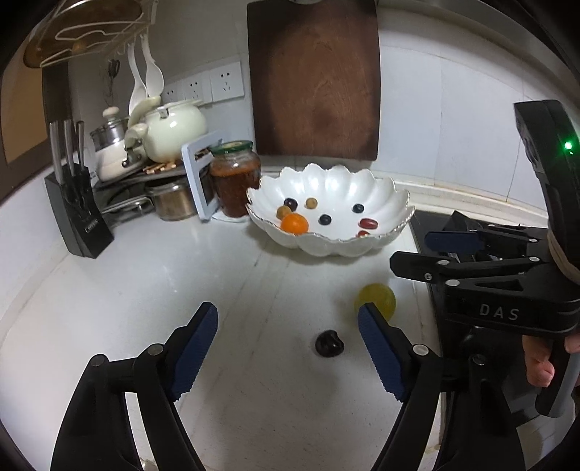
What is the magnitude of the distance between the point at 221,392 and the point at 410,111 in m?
0.56

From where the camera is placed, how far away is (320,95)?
36.3 centimetres

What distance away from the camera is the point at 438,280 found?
0.356 ft

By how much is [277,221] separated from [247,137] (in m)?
0.25

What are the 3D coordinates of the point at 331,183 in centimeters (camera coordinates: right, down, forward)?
(9.6, -13.7, 46.9)

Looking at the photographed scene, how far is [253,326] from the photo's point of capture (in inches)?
9.65

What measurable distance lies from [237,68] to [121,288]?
1.665 ft

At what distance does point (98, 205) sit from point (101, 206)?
1.0 centimetres

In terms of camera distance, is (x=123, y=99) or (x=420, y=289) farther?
(x=123, y=99)

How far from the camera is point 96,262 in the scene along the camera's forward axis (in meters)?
0.36

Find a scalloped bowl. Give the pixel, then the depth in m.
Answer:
(363, 188), 0.442 m

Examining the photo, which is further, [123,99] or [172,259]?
[123,99]

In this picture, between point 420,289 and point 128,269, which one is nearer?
point 420,289

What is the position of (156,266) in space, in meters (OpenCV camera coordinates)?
(-0.232, 0.035, 0.344)

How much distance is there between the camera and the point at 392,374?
6.9cm

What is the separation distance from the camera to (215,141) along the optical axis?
43.7 cm

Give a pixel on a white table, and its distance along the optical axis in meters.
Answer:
(152, 290), 0.297 meters

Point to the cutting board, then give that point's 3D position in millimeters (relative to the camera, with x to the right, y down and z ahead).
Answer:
(314,80), at (52, -325, 347)

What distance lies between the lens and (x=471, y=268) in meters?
0.09

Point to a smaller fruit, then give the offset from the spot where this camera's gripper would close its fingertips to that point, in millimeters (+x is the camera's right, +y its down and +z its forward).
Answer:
[329, 344], offset (41, 61, 69)

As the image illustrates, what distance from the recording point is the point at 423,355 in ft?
0.22
